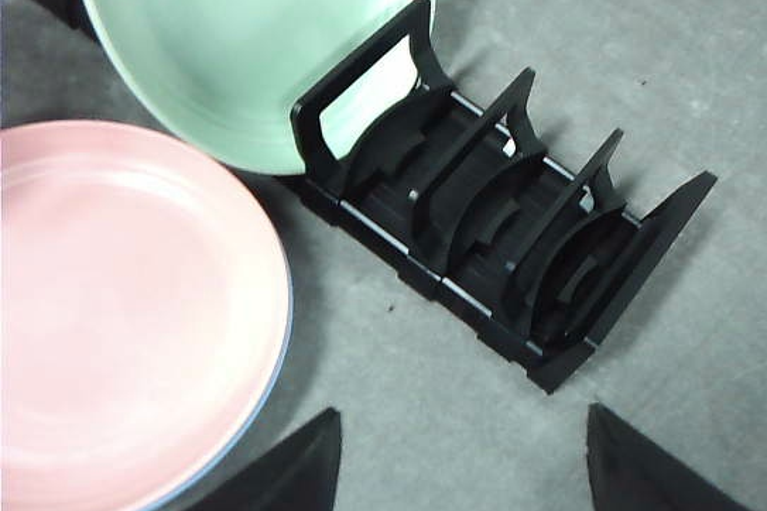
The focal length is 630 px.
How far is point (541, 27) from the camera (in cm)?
44.7
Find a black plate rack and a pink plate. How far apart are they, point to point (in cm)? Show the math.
Black plate rack: at (551, 291), depth ≈ 34.7 cm
Pink plate: at (149, 297), depth ≈ 32.8 cm
Difference in the image plane ≈ 20.9 cm
Depth difference = 34.7 − 32.8 = 1.9 cm
Distance = √(difference in the image plane² + depth difference²) = √(20.9² + 1.9²) = 21.0 cm
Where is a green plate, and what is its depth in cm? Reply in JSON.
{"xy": [221, 28], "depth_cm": 31.8}
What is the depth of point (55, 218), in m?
0.333
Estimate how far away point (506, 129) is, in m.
0.375
